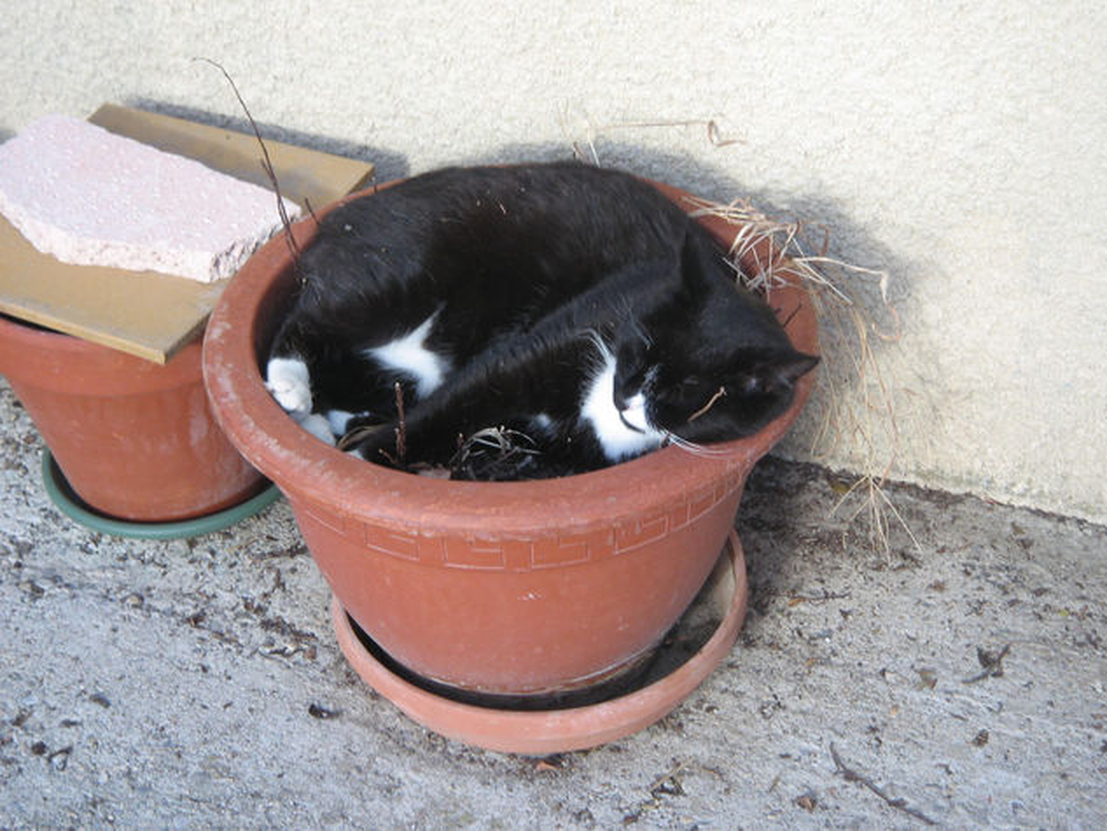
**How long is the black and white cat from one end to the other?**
It's 37.1 centimeters long.

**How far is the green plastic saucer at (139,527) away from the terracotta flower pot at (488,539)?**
Roughly 43.6 centimeters.

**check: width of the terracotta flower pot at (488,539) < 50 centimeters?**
Yes

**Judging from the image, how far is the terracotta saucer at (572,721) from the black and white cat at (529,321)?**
Estimated: 29.2 centimeters.

